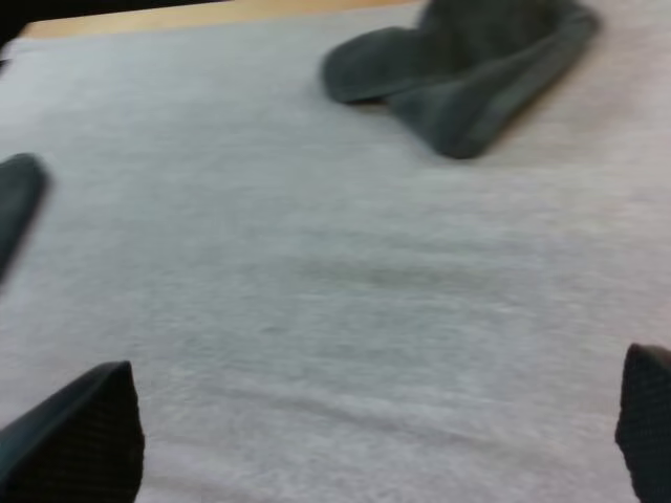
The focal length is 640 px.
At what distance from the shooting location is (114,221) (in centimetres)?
59.9

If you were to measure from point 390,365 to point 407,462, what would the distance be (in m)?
0.066

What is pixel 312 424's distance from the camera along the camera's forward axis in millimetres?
421

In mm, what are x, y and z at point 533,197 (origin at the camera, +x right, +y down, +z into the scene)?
(140, -47, 472)

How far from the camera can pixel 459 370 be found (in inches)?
16.24

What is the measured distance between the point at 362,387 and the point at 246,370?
0.089 metres

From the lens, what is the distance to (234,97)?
2.141 ft

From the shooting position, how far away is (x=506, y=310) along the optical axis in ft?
1.398

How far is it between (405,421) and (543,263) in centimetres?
14.4

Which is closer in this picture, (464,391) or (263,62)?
(464,391)

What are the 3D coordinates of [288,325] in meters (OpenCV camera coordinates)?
(-0.040, 0.048, 0.472)

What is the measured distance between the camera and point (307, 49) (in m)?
0.661

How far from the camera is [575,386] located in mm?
385

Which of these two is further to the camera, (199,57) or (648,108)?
(199,57)

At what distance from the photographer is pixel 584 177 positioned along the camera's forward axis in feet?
1.535

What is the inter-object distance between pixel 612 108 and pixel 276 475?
0.368m

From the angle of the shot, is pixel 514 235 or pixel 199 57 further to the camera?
pixel 199 57

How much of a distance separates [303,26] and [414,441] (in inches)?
18.64

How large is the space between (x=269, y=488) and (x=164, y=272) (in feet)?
0.718

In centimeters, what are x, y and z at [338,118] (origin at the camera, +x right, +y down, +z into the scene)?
(-0.5, -13.1, 58.7)

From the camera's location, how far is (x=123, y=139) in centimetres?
66.8
